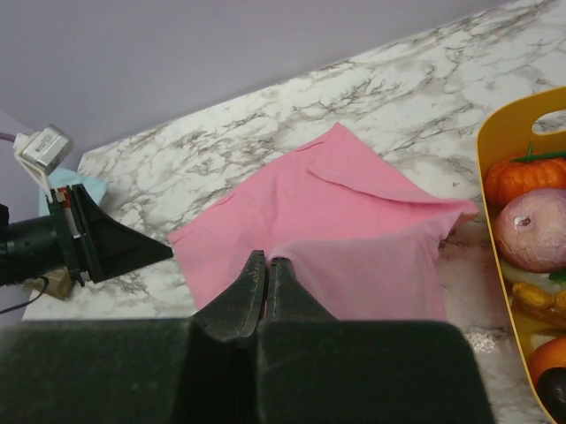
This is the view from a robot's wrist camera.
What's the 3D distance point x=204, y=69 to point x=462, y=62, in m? About 0.472 meters.
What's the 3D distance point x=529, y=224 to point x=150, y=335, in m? About 0.349 meters.
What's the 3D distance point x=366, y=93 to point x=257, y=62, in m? About 0.230 meters.
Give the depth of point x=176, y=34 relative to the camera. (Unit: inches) About 24.9 inches.
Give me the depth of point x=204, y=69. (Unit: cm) About 69.8 centimeters.
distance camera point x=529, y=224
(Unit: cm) About 29.9 centimeters.
